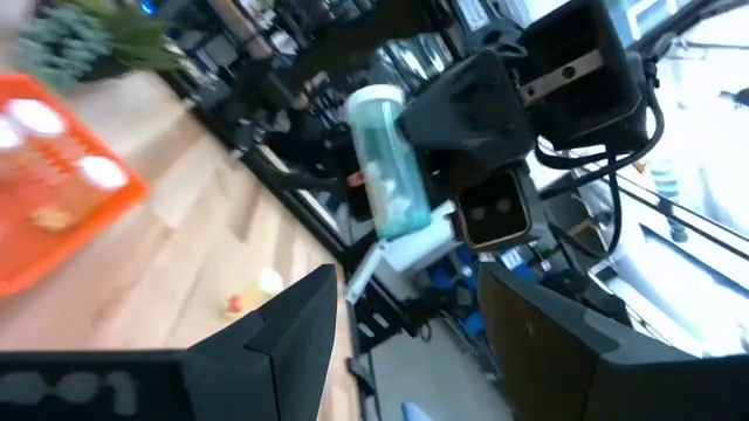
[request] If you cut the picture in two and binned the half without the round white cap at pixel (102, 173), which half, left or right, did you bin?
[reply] right
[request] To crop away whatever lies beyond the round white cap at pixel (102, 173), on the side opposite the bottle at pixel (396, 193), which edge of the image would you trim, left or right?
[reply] left
